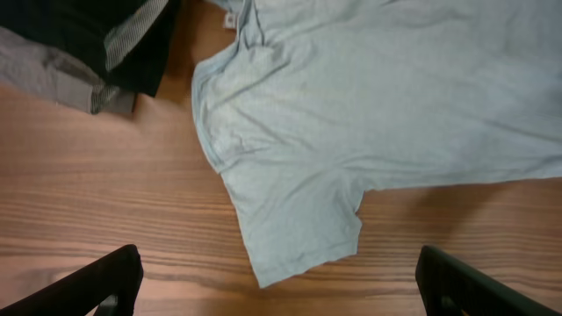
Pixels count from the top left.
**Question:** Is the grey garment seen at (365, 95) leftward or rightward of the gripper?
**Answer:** Right

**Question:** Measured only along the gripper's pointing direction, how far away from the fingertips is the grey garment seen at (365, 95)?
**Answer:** 33.3 cm

